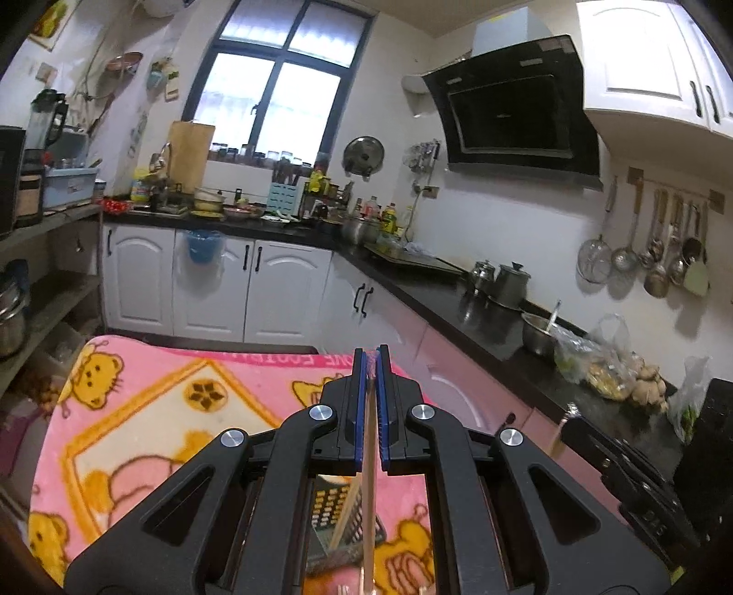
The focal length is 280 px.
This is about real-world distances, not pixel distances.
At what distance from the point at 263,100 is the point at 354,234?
121.4 centimetres

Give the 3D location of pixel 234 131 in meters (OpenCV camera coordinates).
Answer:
(-0.894, -1.083, 1.538)

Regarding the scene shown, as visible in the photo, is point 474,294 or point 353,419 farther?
point 474,294

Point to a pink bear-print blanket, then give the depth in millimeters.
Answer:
(151,412), 346 millimeters

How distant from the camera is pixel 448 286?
1.082m

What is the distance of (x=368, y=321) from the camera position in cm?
108.3

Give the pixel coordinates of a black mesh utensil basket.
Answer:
[347,517]

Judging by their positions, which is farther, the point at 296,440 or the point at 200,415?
the point at 200,415

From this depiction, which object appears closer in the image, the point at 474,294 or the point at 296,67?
the point at 474,294

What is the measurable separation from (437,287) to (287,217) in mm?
1092

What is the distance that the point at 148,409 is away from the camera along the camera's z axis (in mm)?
347

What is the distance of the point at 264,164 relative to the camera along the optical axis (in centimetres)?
165.5

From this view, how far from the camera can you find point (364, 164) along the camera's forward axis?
1856 millimetres

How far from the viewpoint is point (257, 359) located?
60.9cm

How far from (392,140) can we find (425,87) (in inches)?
19.46

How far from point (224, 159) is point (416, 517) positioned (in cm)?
198.1

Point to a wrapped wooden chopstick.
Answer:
(367, 494)

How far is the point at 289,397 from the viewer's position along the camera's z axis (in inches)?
20.47

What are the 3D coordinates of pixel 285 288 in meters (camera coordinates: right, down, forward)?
(-0.418, -0.015, 1.417)

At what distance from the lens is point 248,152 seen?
1603mm
